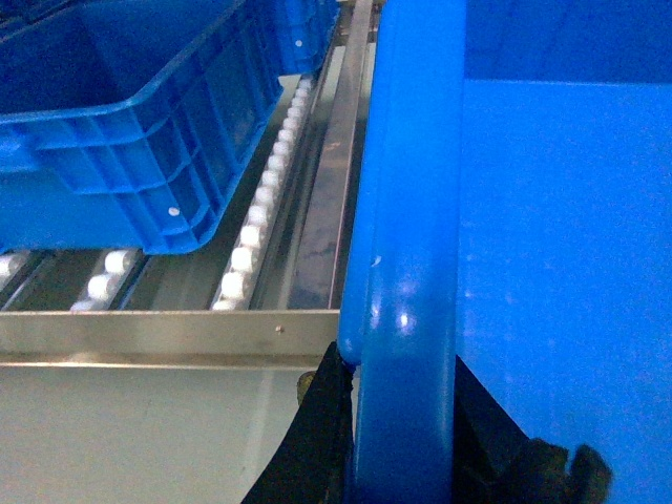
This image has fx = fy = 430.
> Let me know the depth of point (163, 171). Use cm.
38
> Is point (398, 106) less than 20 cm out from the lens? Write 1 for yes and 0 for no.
1
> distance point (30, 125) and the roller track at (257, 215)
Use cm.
22
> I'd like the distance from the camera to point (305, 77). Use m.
0.72
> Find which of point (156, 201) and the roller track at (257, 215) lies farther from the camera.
roller track at (257, 215)
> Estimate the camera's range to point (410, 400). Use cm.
7
